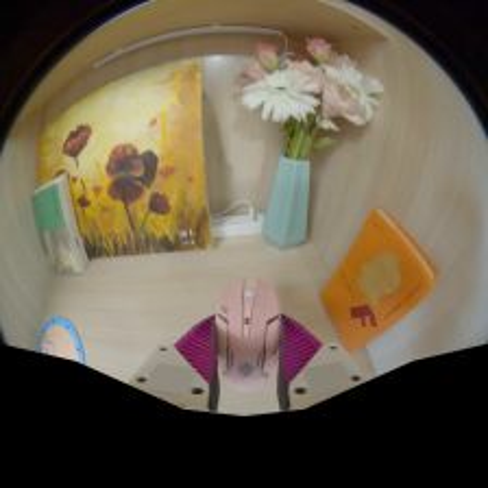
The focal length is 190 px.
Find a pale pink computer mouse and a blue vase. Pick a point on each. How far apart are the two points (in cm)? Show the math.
Pale pink computer mouse: at (238, 343), depth ≈ 12.6 cm
Blue vase: at (286, 225), depth ≈ 34.9 cm
Difference in the image plane ≈ 13.5 cm
Depth difference = 34.9 − 12.6 = 22.3 cm
Total distance = √(difference in the image plane² + depth difference²) = √(13.5² + 22.3²) = 26.1 cm
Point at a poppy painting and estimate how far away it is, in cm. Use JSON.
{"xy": [131, 151], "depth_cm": 27.5}
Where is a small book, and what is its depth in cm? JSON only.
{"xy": [384, 273], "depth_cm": 18.5}
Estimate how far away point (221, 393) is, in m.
0.201
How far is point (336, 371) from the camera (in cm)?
7.1
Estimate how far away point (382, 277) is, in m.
0.188
